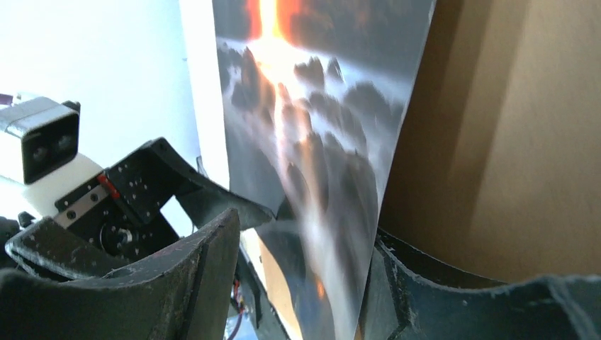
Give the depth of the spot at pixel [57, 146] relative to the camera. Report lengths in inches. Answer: about 7.7 inches
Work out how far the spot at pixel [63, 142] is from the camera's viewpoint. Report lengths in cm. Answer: about 19.8 centimetres
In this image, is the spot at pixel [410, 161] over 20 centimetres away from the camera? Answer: nope
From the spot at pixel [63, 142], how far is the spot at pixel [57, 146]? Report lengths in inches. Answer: about 0.2 inches
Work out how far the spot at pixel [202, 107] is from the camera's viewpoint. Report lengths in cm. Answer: about 50.3 centimetres
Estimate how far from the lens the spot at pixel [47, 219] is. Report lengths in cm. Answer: about 16.5 centimetres
